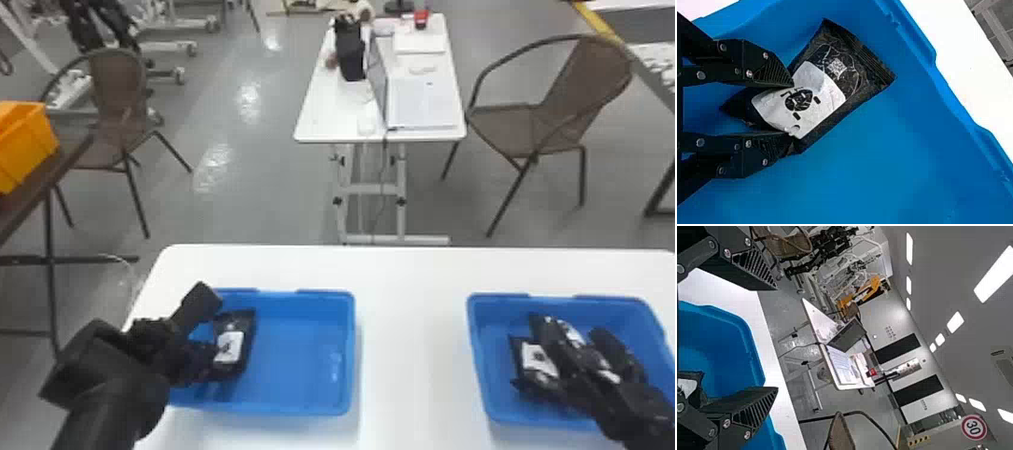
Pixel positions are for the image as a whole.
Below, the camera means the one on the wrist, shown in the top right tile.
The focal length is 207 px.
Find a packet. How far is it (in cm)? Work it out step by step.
Pixel: (826, 81)
Edges: (767, 128), (864, 45)
Size in the image = sqrt((864 - 767)**2 + (128 - 45)**2) = 128 px
Actual size ~ 11.7 cm
Distance = focal length * actual size / size in the image = 207 * 11.7 / 128 = 18.9 cm
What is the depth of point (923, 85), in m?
0.202
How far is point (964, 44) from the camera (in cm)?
30.3
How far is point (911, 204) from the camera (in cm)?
23.3
